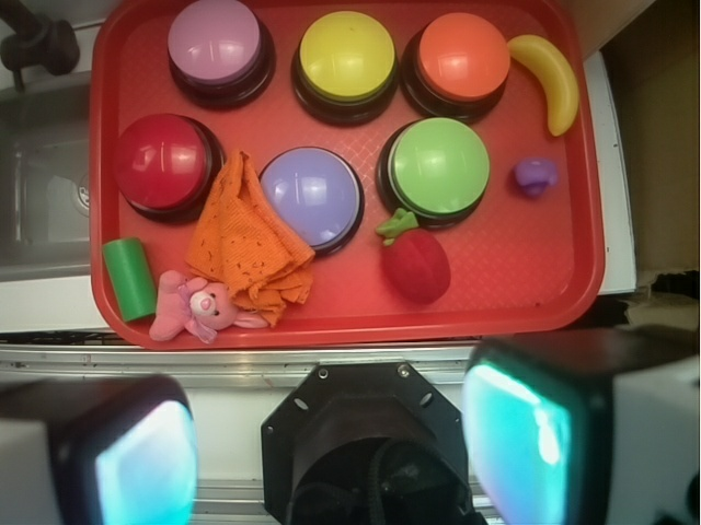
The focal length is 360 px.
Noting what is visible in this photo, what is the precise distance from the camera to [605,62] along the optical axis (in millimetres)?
307

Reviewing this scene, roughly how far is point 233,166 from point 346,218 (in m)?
0.087

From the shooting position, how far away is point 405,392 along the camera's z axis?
0.855 ft

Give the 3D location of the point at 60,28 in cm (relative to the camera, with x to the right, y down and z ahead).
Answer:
(-23.3, -20.5, 27.6)

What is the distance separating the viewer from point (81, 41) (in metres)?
0.292

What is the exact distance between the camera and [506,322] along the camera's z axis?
278mm

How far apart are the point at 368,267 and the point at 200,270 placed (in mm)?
128

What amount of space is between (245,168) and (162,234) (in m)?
0.091

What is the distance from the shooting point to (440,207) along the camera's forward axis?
25.9 cm

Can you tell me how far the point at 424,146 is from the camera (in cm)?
25.8

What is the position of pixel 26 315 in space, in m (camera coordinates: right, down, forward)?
(-0.257, 0.040, 0.283)

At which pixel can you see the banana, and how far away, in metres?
(553, 76), 0.273 metres

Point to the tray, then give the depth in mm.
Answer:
(570, 235), 293 mm

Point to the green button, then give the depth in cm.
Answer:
(439, 167), 25.7 cm

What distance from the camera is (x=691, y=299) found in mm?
266

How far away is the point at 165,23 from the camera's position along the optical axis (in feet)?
0.967

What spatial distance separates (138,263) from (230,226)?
8.3 centimetres
